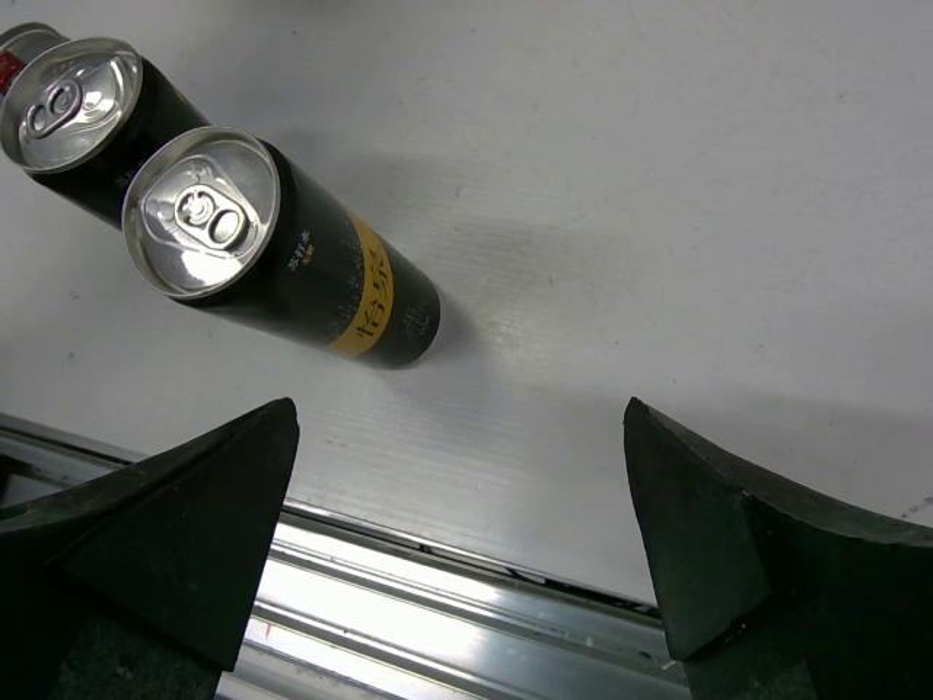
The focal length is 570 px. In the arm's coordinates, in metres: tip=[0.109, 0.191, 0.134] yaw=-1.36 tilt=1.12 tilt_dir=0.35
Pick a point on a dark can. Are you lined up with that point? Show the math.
Dark can: pixel (26, 40)
Where the gripper would land if lowered vertically: (546, 444)
Gap right in the picture: about -0.184 m
Gap up in the picture: about 0.154 m
Picture right, in the arm's axes = (cos(yaw), sin(yaw)) = (cos(-1.36), sin(-1.36)) = (0.209, -0.978)
Picture up, in the arm's axes = (-sin(yaw), cos(yaw)) = (0.978, 0.209)
Move = gap right * picture right + gap up * picture up = -0.184 * (0.209, -0.978) + 0.154 * (0.978, 0.209) = (0.112, 0.212) m
New position = tip + move = (0.109, 0.191) + (0.112, 0.212) = (0.221, 0.403) m
Length of the move = sqrt(0.112^2 + 0.212^2) = 0.240 m
Lined up (within 0.02 m)? 0.240 >= 0.02, so no
